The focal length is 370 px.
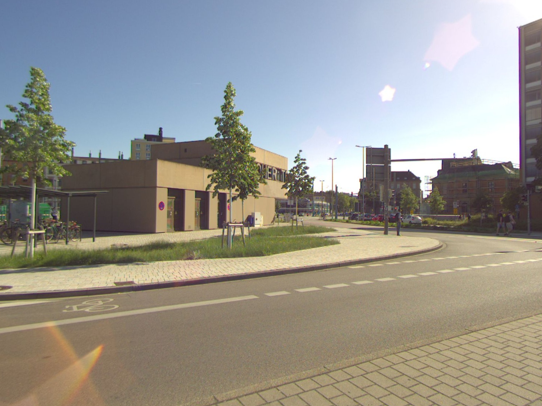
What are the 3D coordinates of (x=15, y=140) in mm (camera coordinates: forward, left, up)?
(11411, 7983, 1880)

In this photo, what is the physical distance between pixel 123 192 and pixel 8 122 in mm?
13257

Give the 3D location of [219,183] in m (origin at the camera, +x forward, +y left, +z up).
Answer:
(13.29, 1.88, 0.69)

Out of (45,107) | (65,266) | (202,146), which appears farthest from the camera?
(202,146)

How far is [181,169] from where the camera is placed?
1009 inches

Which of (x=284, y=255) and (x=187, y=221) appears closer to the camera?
(x=284, y=255)

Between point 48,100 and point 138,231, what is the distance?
1190cm

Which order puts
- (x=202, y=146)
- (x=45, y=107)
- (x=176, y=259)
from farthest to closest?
(x=202, y=146), (x=45, y=107), (x=176, y=259)

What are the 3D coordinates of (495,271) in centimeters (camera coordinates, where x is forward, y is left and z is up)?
(841, -516, -152)

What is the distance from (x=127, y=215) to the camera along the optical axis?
79.1 feet

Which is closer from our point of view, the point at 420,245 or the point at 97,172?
the point at 420,245

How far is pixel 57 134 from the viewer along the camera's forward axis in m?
11.6

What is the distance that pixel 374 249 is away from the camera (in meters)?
13.0

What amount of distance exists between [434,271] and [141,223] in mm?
19253

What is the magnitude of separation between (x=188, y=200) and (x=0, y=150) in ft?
49.5

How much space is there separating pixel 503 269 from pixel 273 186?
31.9 m

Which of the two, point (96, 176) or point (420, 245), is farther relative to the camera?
point (96, 176)

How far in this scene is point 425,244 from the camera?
14.9 m

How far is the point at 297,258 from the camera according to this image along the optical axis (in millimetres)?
10246

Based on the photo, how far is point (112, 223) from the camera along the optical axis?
24.7 m

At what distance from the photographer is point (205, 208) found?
2851 centimetres

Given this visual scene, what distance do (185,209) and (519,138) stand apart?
243ft

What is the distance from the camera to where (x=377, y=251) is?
12.2 meters
